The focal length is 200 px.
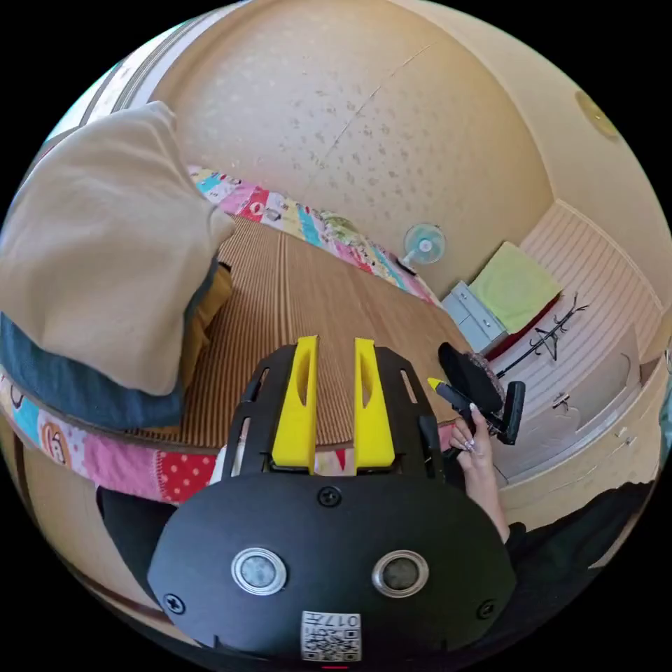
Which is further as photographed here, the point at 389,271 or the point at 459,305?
the point at 459,305

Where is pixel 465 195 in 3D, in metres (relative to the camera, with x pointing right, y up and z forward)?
(1.401, 1.612, 1.534)

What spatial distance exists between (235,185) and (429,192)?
5.783 feet

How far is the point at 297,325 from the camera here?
1.670ft

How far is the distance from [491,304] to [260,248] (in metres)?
2.804

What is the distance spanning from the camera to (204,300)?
233mm

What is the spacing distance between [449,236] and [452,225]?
5.40 inches

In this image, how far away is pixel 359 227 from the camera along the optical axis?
1.739 m

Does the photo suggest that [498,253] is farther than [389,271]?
Yes

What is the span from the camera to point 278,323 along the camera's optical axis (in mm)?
478

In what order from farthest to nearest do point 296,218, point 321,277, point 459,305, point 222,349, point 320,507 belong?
point 459,305, point 296,218, point 321,277, point 222,349, point 320,507

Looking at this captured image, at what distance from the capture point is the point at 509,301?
6.439 feet

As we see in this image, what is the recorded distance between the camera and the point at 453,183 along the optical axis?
143.5 cm

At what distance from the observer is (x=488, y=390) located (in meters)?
0.782

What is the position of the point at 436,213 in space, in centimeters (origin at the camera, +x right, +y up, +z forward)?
(105.2, 137.9, 170.3)

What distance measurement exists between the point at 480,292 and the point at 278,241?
2753mm

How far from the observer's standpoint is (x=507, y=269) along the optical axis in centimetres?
198.7

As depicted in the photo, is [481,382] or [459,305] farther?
[459,305]

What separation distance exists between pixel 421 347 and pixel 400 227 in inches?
62.11

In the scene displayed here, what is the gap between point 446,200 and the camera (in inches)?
62.42

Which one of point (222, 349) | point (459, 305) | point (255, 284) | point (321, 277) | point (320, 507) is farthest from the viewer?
point (459, 305)

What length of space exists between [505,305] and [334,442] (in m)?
2.836

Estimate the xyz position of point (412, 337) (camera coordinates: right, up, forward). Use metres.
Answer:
(0.331, 0.021, 0.846)
